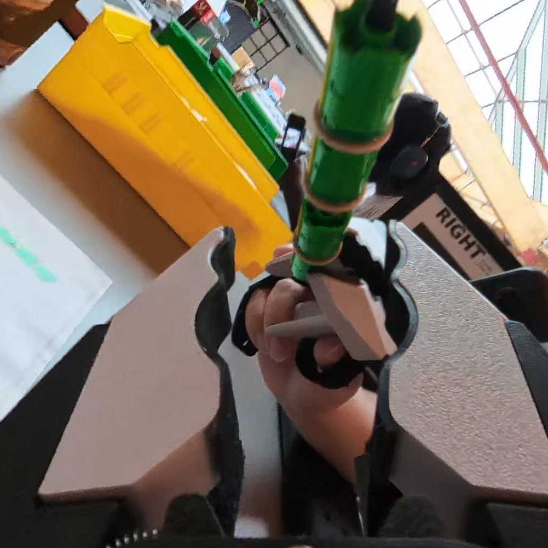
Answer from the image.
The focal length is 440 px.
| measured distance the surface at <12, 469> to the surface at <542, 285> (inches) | 10.2 |
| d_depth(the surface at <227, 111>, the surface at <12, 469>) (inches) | 26.0 |
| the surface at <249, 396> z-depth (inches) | 16.1 |
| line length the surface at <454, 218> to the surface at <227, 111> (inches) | 15.9 |
